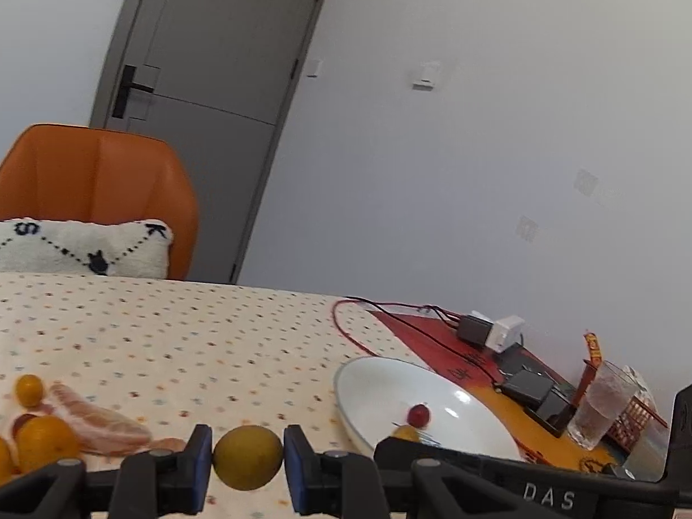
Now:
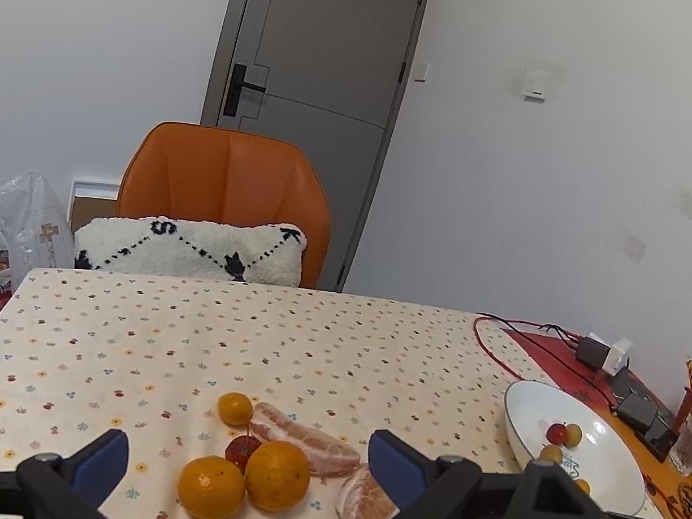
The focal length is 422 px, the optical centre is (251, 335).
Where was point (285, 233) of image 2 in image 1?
[150, 229]
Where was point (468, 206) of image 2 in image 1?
[354, 196]
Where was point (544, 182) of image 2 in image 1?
[430, 168]
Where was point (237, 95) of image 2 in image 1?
[125, 97]
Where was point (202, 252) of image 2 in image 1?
[65, 251]
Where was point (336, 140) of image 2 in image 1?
[225, 138]
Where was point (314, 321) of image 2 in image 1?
[143, 308]
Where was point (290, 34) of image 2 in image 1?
[181, 34]
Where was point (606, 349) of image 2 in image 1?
[489, 326]
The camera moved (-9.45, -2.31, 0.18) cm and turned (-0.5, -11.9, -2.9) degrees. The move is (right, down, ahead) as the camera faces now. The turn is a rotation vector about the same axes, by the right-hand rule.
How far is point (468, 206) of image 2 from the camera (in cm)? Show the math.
Match in image 1: (354, 196)
Lens distortion: too large to triangulate
Depth by eye ~ 130.6 cm
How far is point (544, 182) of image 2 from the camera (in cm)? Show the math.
Match in image 1: (430, 168)
Lens distortion: too large to triangulate
Depth by eye ~ 97.3 cm
